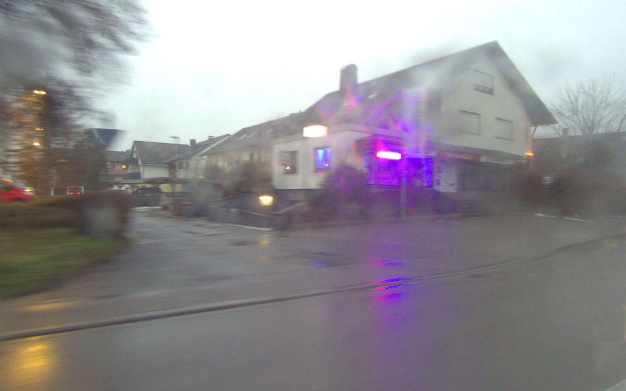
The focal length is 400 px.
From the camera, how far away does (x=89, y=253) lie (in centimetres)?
792

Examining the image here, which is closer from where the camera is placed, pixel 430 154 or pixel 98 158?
pixel 98 158

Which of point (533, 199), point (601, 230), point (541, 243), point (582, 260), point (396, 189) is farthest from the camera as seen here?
point (533, 199)

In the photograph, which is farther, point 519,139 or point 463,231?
point 519,139

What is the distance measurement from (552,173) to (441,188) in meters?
8.17

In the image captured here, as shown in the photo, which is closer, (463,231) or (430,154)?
(463,231)

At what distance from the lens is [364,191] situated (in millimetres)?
18853

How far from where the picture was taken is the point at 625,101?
34299 mm

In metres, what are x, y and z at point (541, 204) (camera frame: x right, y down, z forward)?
(14.79, 0.55, 27.15)

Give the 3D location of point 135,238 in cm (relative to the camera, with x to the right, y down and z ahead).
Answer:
(-492, 113, 1078)

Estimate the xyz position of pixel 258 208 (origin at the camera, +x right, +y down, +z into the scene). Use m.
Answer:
(-3.25, 0.72, 23.77)

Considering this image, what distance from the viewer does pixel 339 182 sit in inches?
690

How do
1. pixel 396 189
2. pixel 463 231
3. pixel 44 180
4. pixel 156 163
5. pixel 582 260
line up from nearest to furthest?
pixel 582 260 → pixel 463 231 → pixel 396 189 → pixel 44 180 → pixel 156 163

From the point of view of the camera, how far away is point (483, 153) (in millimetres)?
25868

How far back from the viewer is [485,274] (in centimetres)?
797

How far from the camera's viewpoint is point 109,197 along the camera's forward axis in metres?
10.3

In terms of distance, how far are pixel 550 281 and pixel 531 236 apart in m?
7.24

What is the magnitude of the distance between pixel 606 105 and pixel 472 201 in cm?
1872

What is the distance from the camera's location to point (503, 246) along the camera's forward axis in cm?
1167

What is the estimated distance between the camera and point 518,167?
27.7 m

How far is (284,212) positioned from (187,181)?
11466 mm

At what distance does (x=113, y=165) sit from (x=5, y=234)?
115 inches

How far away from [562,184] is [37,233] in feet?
90.6
